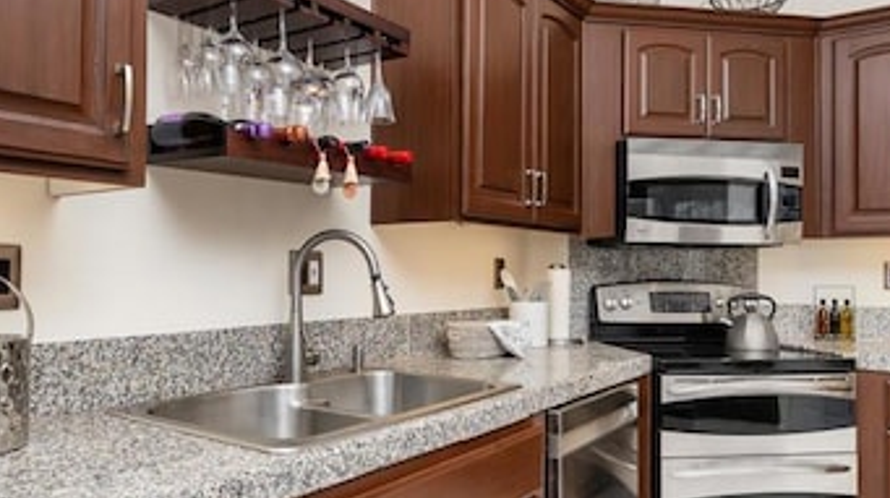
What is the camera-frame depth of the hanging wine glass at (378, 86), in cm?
172.7
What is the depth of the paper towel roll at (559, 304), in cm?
269.4
